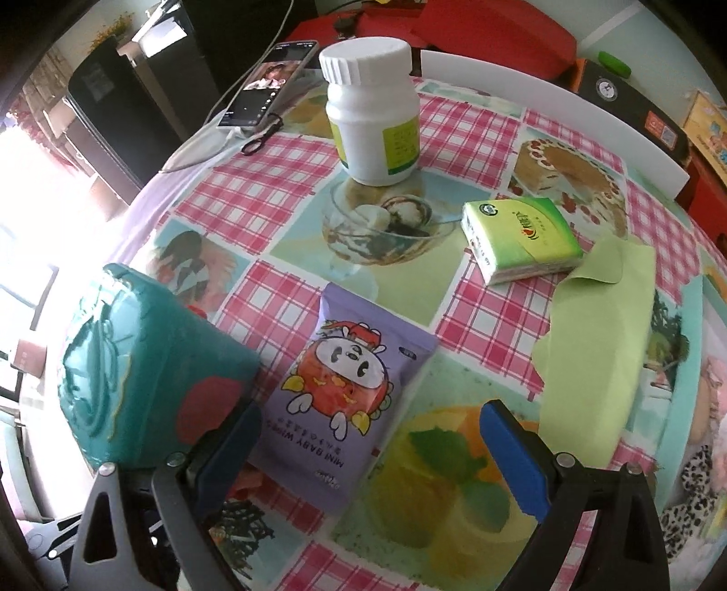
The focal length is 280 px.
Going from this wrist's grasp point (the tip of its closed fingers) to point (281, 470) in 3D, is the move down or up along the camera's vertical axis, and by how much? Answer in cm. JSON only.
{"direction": "down", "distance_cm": 3.3}

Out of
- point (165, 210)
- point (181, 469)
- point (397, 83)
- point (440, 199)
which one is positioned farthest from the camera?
point (165, 210)

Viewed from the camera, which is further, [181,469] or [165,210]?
[165,210]

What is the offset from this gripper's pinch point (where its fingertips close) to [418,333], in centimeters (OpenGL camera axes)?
(2.4, 3.0, -0.8)

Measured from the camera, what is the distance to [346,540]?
4.28 inches

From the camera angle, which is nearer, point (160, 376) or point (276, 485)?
point (160, 376)

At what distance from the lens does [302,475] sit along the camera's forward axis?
4.40 inches

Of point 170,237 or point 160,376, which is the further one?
point 170,237

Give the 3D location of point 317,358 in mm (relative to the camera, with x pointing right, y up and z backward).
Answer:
(-23, -17, -122)

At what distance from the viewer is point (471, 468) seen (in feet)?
0.371

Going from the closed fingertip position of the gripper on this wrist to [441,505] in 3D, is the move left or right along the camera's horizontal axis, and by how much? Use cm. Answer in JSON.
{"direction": "right", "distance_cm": 3.4}

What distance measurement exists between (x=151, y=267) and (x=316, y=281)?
0.511 feet

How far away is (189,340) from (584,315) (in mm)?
195

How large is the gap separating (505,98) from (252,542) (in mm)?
447

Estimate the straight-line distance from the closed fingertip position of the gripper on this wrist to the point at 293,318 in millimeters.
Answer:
62

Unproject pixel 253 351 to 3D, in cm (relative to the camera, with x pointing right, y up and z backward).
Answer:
(-6.0, -1.6, -13.8)

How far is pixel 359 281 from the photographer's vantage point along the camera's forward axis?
0.512 feet

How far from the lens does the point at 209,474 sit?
0.064 metres

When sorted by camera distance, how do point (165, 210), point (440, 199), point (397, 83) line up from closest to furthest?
point (397, 83) < point (440, 199) < point (165, 210)

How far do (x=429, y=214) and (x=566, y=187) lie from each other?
12.6 cm

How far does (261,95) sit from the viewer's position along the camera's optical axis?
0.751 feet

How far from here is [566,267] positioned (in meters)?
0.134

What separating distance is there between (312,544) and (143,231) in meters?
0.301

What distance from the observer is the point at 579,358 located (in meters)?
0.121

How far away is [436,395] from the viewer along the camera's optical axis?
0.421 feet

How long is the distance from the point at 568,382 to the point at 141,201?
42.5 cm

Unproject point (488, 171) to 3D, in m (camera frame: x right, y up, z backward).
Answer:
(0.091, 0.114, -0.177)
